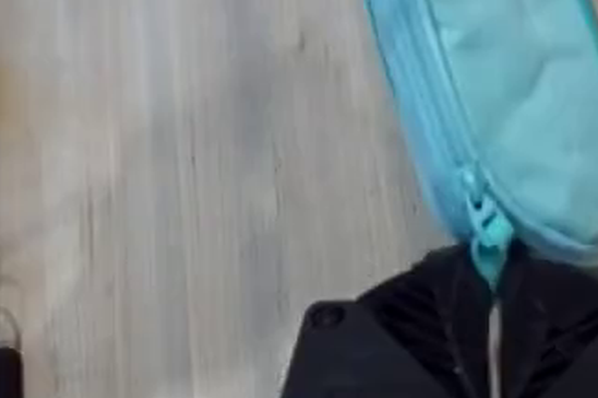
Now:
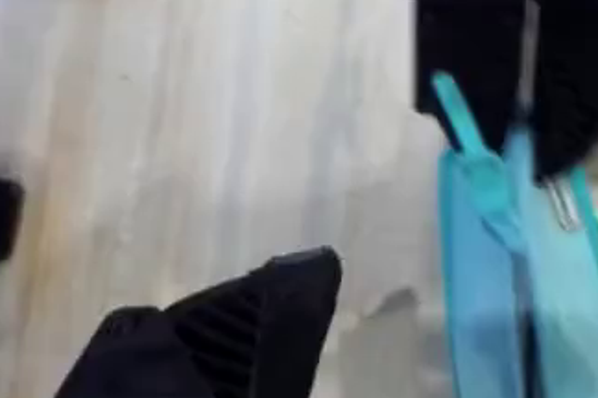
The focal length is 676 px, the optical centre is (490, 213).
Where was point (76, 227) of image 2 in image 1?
[23, 61]
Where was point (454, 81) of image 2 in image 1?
out of view
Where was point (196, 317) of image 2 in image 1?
on the gripper
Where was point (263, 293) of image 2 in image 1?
on the gripper
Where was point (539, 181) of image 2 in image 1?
out of view
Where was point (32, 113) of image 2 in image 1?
out of view
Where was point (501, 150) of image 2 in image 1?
out of view
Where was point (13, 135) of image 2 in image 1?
out of view
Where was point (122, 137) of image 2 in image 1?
out of view
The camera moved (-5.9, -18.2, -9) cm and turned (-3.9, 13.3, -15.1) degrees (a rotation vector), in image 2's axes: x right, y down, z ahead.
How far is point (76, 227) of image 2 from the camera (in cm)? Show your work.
Match in image 1: (23, 61)
Lens distortion: small
Corrected for the turn = (23, 61) rotated by (3.9, -13.3, 15.1) degrees = (-192, -198)
Disparity in y = -198 − 227 = -425 px
Pixels from centre = -198 − 213 = -411 px
Depth = (focal length × move down − pixels from centre × move ahead) ÷ disparity = (676 × (-18.2) − (-411) × (-9)) ÷ (-425) = (-12303.2 − 3699) ÷ (-425) = -16002.2 ÷ (-425) = 37.7 cm
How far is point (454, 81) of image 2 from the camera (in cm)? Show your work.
Match in image 1: out of view, so can't triangulate
Estimated depth ≈ 25.4 cm
